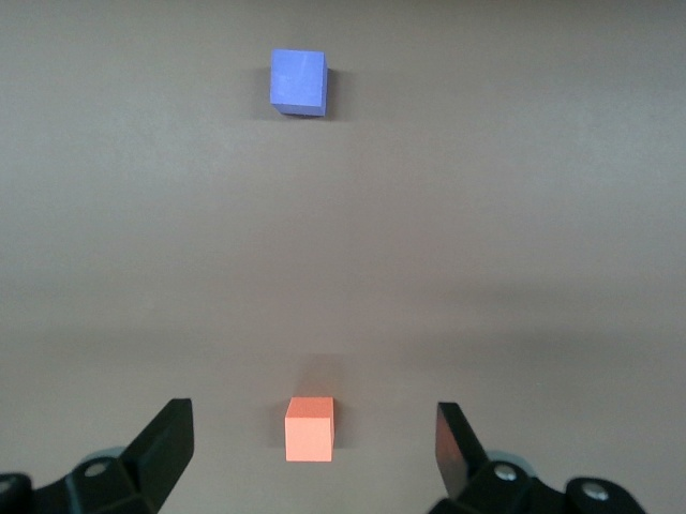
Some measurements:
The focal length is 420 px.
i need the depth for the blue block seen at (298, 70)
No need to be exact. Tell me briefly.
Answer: The depth of the blue block seen at (298, 70) is 47cm.
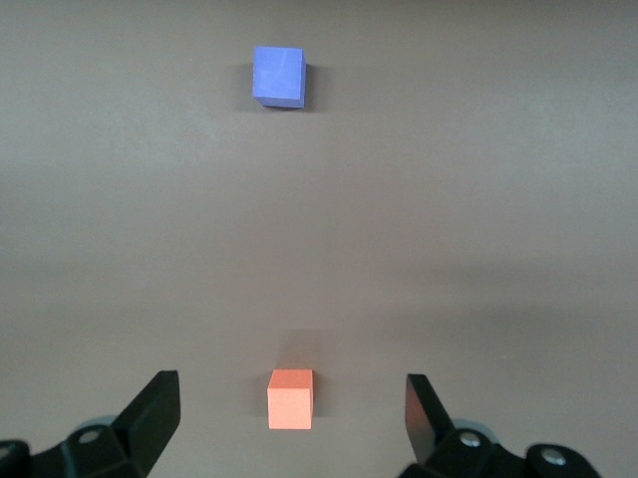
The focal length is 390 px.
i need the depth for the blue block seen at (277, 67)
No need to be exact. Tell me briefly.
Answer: The depth of the blue block seen at (277, 67) is 47cm.
